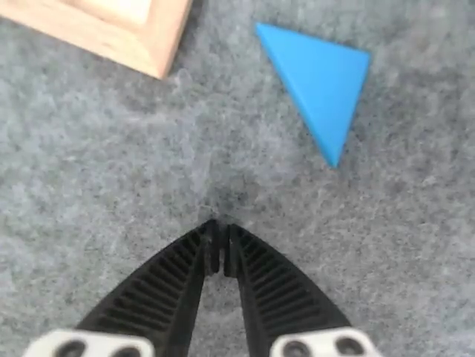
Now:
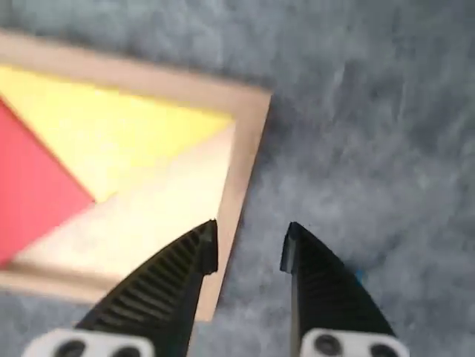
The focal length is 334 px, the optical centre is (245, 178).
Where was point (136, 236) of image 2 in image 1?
out of view
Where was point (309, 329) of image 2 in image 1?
on the gripper
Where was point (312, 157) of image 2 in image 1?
out of view
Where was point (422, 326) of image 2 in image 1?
[446, 175]
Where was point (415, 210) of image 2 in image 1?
out of view
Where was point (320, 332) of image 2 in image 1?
on the gripper
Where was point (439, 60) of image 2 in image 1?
out of view
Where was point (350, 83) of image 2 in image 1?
out of view
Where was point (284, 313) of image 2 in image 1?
[237, 134]
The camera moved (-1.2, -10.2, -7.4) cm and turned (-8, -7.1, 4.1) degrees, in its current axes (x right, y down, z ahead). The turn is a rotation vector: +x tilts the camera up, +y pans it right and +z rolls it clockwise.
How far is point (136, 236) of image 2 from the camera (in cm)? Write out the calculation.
In image 1: out of view, so can't triangulate
Estimated depth ~ 15.8 cm
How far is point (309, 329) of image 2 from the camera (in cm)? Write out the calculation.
In image 1: it moves with the camera, so can't triangulate
Estimated depth ~ 7.8 cm
